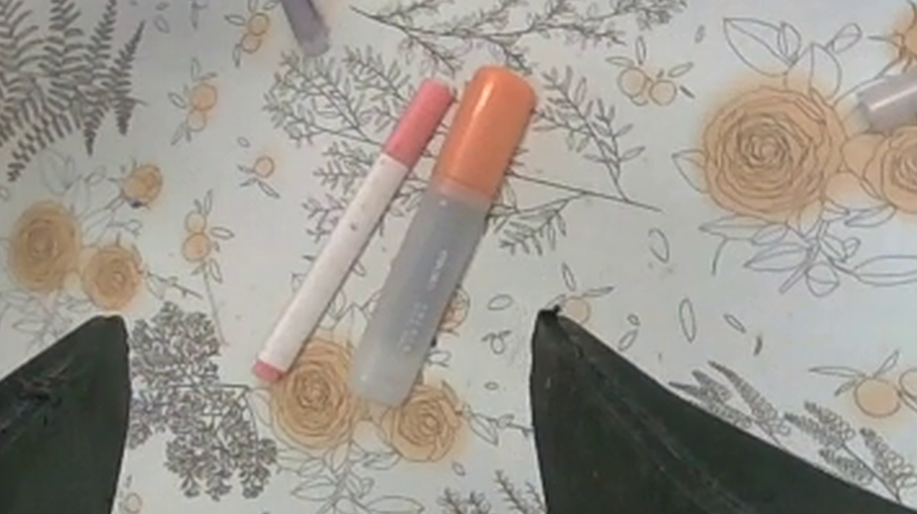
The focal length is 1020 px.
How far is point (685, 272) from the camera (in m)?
0.31
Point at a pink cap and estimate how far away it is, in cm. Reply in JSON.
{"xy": [422, 120], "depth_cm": 35.5}
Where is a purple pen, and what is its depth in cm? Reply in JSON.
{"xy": [892, 102], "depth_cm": 28.8}
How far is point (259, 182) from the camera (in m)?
0.39
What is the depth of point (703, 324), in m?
0.31
